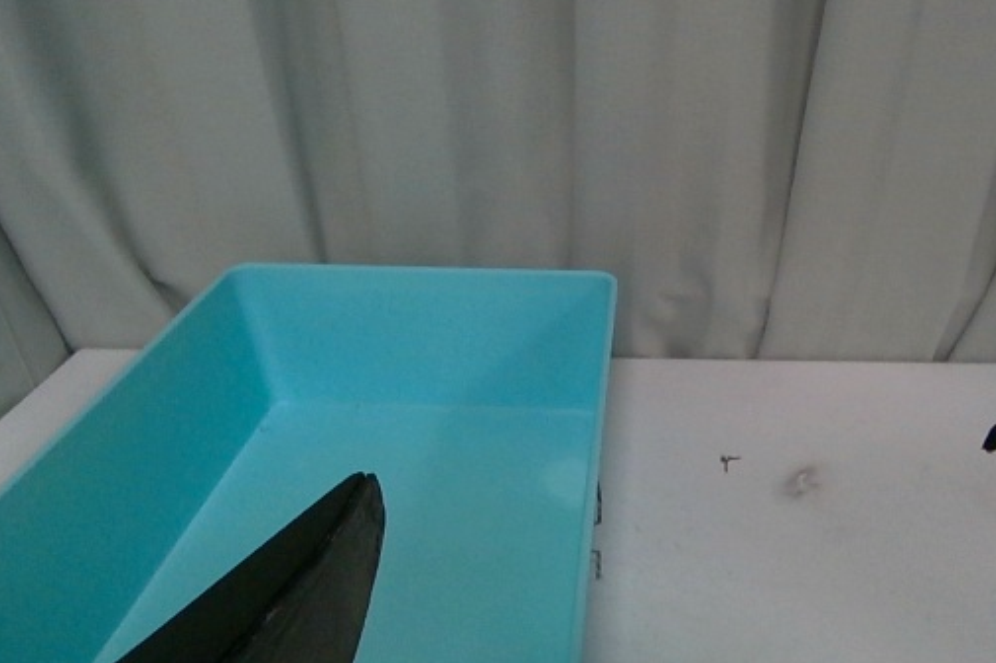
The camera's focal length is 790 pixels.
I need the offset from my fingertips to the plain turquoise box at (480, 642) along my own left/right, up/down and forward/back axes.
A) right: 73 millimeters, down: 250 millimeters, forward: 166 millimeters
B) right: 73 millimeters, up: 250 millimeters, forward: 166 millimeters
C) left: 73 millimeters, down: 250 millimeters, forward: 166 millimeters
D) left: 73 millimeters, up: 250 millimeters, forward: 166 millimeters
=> C)
